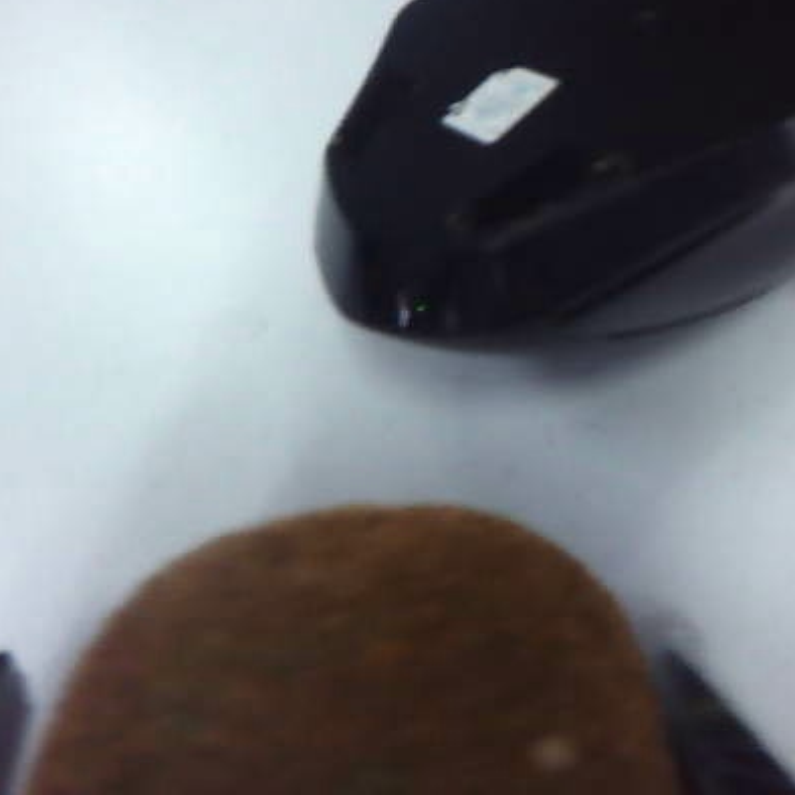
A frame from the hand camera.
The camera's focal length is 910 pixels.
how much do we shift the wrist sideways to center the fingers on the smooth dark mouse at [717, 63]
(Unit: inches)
Right by 1.4 in

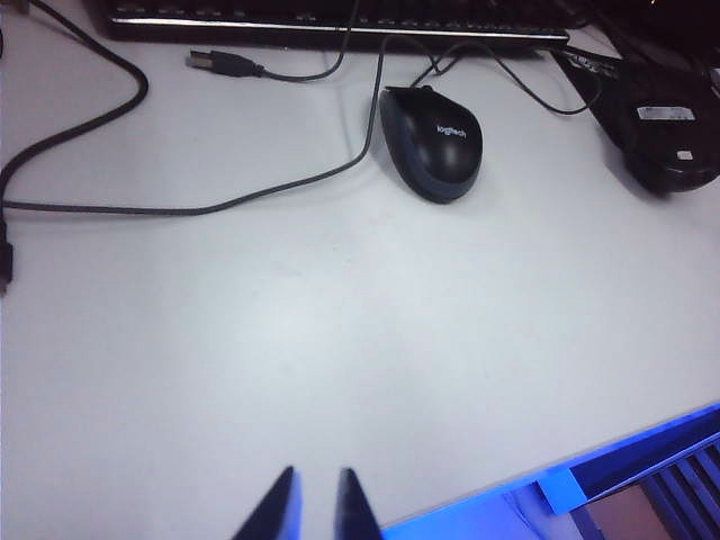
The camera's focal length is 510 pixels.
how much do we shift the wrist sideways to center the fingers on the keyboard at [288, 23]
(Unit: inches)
Left by 2.0 in

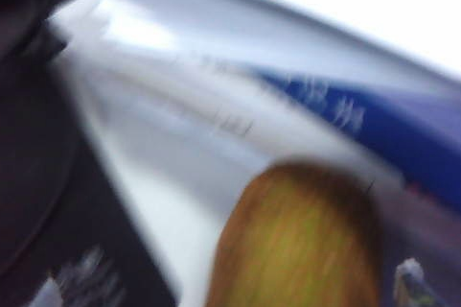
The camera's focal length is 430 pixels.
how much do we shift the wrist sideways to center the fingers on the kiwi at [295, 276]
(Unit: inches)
Right by 0.7 in

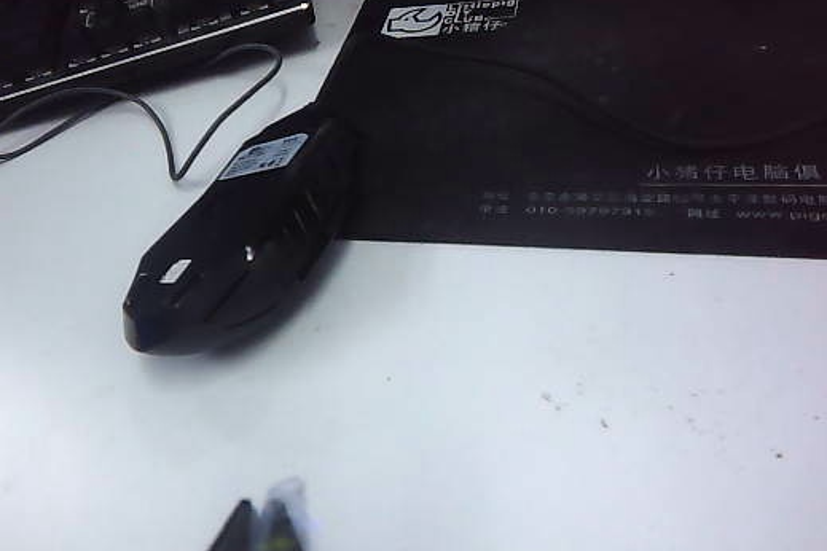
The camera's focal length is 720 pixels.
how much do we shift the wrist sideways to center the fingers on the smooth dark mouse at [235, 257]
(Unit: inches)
Left by 0.9 in

